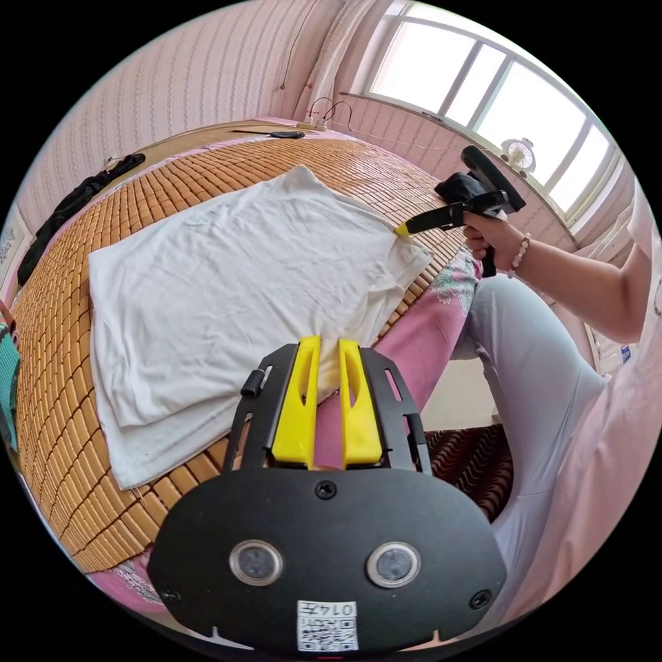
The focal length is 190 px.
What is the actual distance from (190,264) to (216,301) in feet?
0.230

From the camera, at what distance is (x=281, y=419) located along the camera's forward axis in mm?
72

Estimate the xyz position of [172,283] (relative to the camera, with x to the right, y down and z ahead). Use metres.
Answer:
(-0.172, -0.058, 0.160)

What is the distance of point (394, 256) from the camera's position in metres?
0.270

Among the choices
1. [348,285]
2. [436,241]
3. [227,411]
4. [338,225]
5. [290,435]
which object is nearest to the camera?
[290,435]

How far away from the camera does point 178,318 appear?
15.0cm

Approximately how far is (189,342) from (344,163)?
660 mm

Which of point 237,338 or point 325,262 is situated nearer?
point 237,338

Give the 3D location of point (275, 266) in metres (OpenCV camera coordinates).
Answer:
(-0.066, -0.082, 0.208)

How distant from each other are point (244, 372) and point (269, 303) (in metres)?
0.072

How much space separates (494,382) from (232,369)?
0.401m

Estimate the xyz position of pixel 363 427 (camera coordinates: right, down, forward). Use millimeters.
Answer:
(12, 34, 70)

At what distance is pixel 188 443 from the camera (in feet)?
0.379

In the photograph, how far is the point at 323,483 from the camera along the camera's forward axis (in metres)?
0.048

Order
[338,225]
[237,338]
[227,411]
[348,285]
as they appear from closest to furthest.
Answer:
[227,411] < [237,338] < [348,285] < [338,225]

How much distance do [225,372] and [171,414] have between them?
6.1cm

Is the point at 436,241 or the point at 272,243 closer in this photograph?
the point at 272,243

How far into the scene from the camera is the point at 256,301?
0.185 meters

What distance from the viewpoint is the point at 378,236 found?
279 mm

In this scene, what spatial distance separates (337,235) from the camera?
0.257 metres

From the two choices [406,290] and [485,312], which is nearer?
[406,290]

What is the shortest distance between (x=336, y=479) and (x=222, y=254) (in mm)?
244

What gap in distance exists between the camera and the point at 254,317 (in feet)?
0.582
